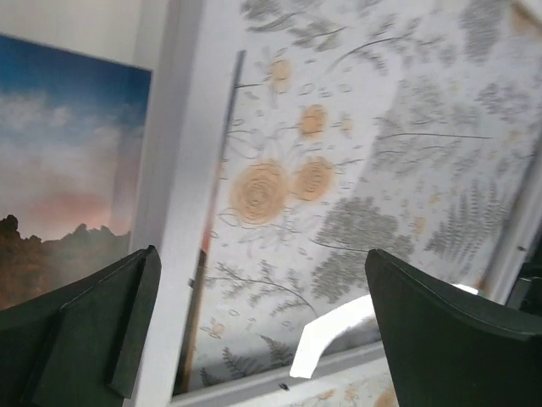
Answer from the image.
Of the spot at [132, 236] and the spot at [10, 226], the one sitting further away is the spot at [132, 236].
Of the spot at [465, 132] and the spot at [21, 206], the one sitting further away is the spot at [465, 132].
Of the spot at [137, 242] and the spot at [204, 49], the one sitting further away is the spot at [137, 242].
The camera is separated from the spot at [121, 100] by 16.0 cm.
